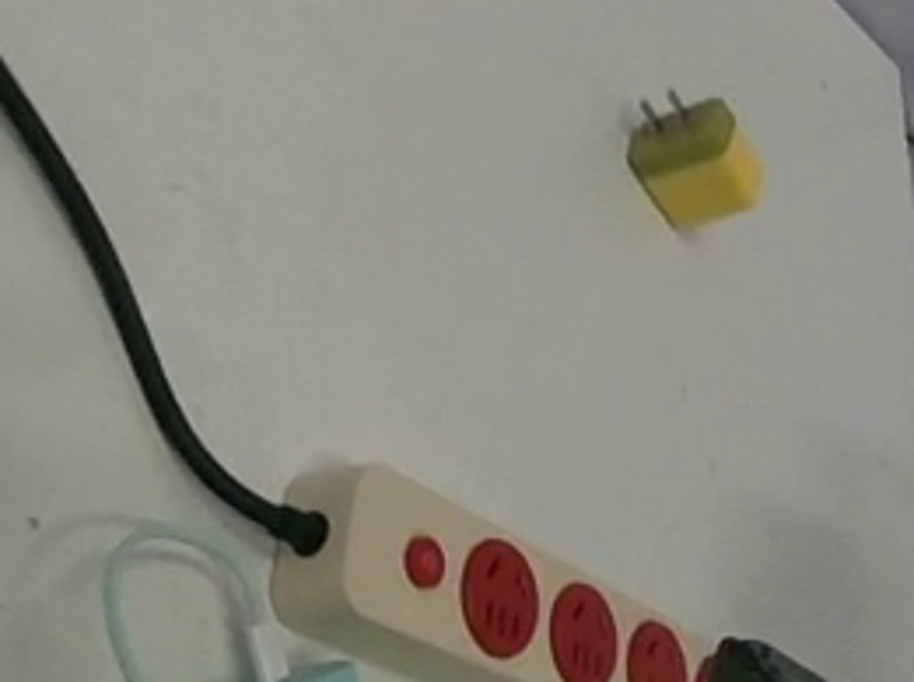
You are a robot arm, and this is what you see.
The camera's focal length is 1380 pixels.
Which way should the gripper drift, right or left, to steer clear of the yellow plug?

left

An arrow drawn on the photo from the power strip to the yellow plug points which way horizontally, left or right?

right

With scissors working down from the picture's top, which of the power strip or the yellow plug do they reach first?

the yellow plug

